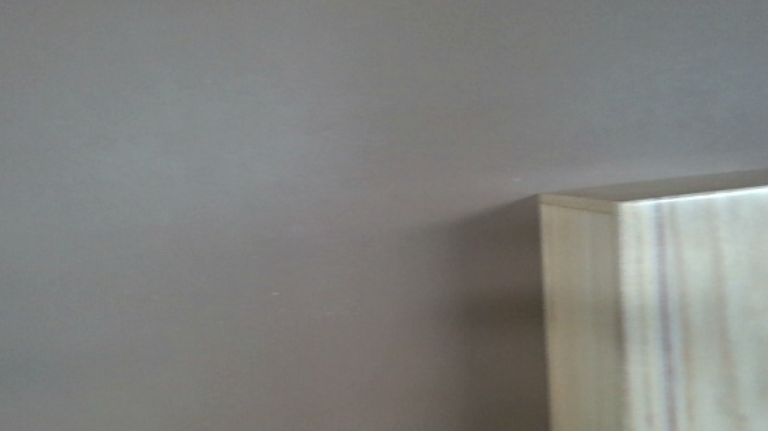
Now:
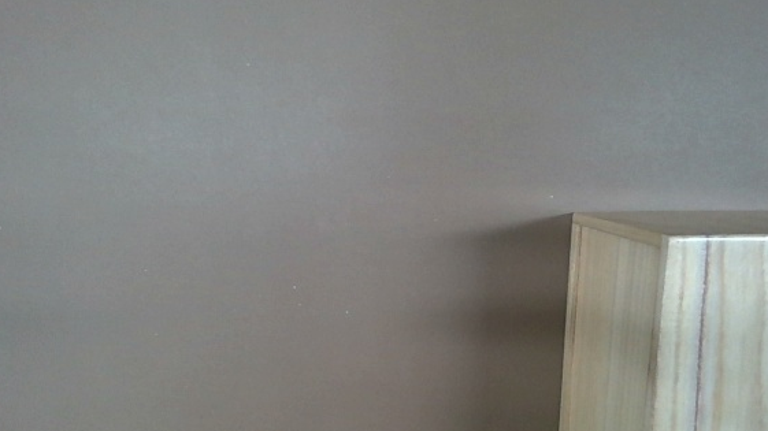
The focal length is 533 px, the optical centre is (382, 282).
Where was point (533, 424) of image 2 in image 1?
[523, 406]
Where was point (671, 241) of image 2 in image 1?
[622, 206]
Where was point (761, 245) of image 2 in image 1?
[711, 202]
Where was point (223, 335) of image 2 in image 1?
[210, 348]
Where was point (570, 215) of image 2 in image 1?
[536, 196]
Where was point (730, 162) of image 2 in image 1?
[688, 129]
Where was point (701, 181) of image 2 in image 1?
[662, 150]
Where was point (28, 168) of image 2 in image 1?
[4, 203]
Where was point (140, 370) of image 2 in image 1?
[132, 390]
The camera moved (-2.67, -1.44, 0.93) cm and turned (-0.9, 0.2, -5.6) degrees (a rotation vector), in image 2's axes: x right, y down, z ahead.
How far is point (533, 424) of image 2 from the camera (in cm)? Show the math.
Match in image 1: (523, 406)
Lens distortion: small
Without the rotation = (523, 406) rotated by (0.9, -0.2, 5.6) degrees = (508, 410)
Disparity in x = 508 - 533 = -25 px
Pixels from centre = 508 - 382 = 126 px
Depth = (focal length * move right - pixels from centre * move ahead) / disparity = (533 * (-2.67) - 126 * 0.93) / (-25) = (-1423.11 - 117.18) / (-25) = -1540.29 / (-25) = 61.6 cm
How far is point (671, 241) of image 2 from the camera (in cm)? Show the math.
Match in image 1: (622, 206)
Lens distortion: small
Without the rotation = (622, 206) rotated by (0.9, -0.2, 5.6) degrees = (627, 221)
Disparity in x = 627 - 671 = -44 px
Pixels from centre = 627 - 382 = 245 px
Depth = (focal length * move right - pixels from centre * move ahead) / disparity = (533 * (-2.67) - 245 * 0.93) / (-44) = (-1423.11 - 227.85) / (-44) = -1650.96 / (-44) = 37.5 cm
